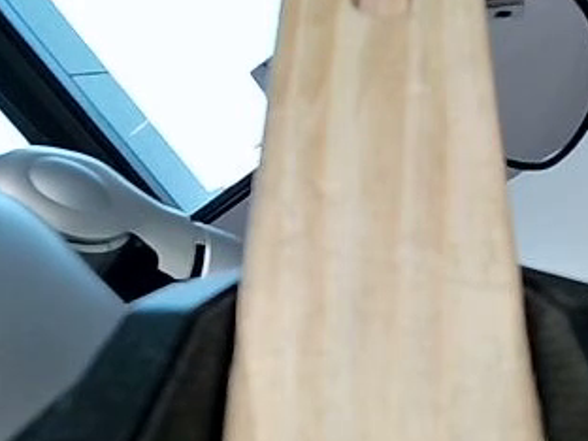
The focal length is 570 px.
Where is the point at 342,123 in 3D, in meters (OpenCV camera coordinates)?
(0.008, -0.015, 0.089)

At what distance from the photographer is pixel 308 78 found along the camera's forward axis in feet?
0.31

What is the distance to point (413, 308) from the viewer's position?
0.07m

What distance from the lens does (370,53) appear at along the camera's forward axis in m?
0.09

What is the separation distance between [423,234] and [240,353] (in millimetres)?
29

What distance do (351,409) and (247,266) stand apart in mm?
26

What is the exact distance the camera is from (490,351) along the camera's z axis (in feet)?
0.22

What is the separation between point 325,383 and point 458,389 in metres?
0.02

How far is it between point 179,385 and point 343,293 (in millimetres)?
24

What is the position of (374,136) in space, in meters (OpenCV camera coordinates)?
(0.012, -0.013, 0.087)

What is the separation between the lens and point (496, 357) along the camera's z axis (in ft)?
0.22

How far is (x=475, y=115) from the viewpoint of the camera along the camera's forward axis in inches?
3.38

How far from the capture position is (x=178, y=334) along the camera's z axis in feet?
0.23

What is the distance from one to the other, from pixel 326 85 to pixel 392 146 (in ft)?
0.05

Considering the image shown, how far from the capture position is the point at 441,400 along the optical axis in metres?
0.07

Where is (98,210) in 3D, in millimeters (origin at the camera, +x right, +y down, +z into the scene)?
(-92, -4, 287)

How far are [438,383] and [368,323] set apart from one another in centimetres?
1.2

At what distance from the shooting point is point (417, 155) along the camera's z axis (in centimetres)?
8.4
